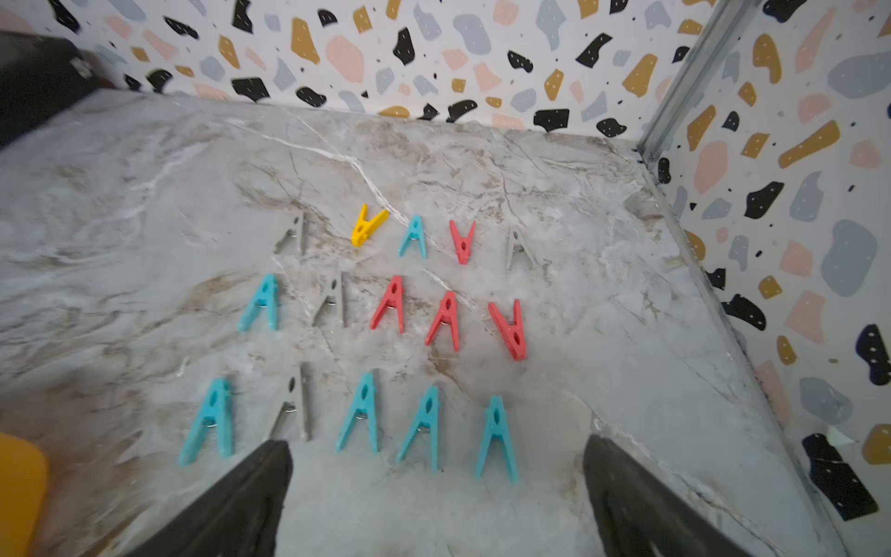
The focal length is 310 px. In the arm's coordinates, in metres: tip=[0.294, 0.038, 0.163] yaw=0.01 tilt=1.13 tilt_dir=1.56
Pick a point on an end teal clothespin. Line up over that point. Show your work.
End teal clothespin: pixel (428, 411)
Where the gripper would land: (430, 503)
Gap right in the image ≈ -0.003 m
Gap up in the image ≈ 0.056 m
Image right, in the arm's axes = (cos(yaw), sin(yaw)) = (cos(0.01), sin(0.01)) = (1.000, 0.010)
Image up, in the arm's axes = (-sin(yaw), cos(yaw)) = (-0.010, 1.000)
Move = gap right * image right + gap up * image up = -0.003 * (1.000, 0.010) + 0.056 * (-0.010, 1.000) = (-0.004, 0.056) m
Goal = tip + move = (0.294, 0.038) + (-0.004, 0.056) = (0.290, 0.094) m
Distance to move = sqrt((-0.004)^2 + 0.056^2) = 0.056 m
Already lined up (within 0.02 m)? 0.056 >= 0.02, so no
